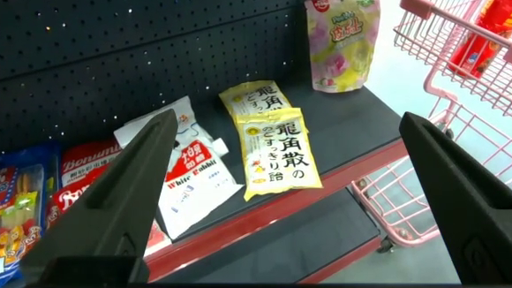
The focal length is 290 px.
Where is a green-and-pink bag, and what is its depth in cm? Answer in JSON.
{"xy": [342, 41], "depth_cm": 61.3}
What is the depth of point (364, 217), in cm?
87.4
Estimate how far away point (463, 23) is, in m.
0.478
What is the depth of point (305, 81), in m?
0.695
